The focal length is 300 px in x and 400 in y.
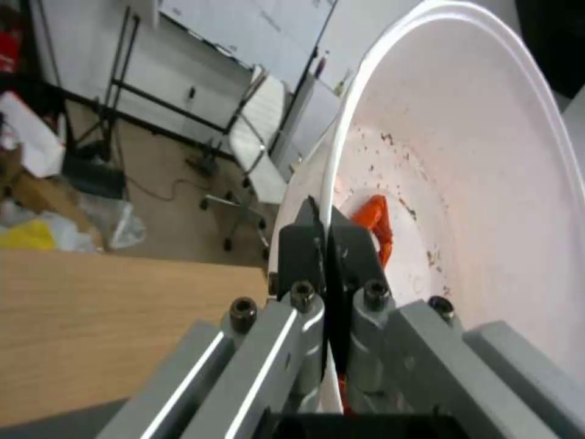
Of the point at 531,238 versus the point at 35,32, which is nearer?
the point at 531,238

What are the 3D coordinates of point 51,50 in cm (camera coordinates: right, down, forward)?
(-167.2, -90.2, 203.4)

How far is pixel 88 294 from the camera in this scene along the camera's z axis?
52.2 centimetres

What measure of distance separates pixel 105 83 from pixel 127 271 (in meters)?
2.301

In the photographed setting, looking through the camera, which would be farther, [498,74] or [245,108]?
[245,108]

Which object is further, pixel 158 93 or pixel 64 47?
pixel 158 93

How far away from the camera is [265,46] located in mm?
2723

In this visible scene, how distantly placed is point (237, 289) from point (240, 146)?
1.560 meters

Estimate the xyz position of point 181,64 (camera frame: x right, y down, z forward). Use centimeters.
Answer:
(-97.9, -105.3, 260.3)

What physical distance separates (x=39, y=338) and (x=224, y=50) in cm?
243.1

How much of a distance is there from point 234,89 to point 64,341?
2800 millimetres

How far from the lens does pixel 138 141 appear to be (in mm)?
2540

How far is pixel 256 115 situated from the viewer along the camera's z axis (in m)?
2.374

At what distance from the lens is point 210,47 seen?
2457 mm

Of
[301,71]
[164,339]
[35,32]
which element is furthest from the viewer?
[301,71]

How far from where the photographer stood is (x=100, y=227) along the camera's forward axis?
5.339 feet

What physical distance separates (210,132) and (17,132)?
1.779 meters

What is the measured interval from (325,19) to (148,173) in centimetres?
195.8

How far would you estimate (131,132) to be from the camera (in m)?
2.552

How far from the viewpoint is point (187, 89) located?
275.4cm

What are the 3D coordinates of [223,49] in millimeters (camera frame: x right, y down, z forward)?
(-585, -1108, 2512)

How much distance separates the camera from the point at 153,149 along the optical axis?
260.6 centimetres

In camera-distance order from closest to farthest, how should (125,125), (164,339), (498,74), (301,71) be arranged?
(498,74) → (164,339) → (125,125) → (301,71)
